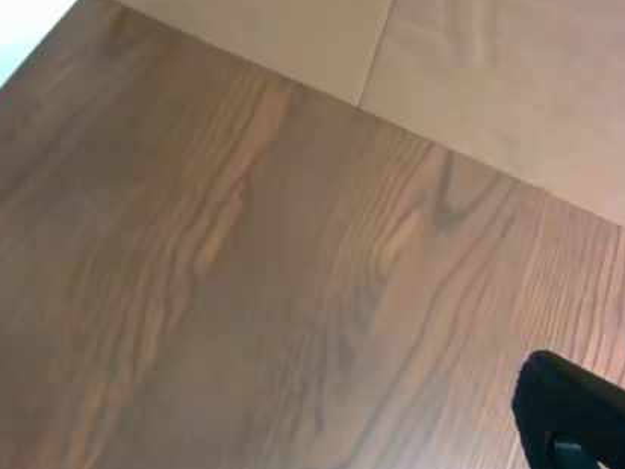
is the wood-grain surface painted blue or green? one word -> Brown
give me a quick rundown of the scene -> A brown wood-grain surface fills most of the view, with nothing sitting on it. Along the top is a plain tan area split by a thin seam, and there's a pale bright patch in the top left corner. A black bit of the gripper shows at the bottom right.
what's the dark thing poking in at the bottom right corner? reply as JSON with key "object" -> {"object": "part of the gripper"}
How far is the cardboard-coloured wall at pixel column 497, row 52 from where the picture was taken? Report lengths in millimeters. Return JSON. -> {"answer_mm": 459}
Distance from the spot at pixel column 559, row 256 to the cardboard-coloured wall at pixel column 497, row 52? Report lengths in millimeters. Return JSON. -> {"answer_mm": 249}
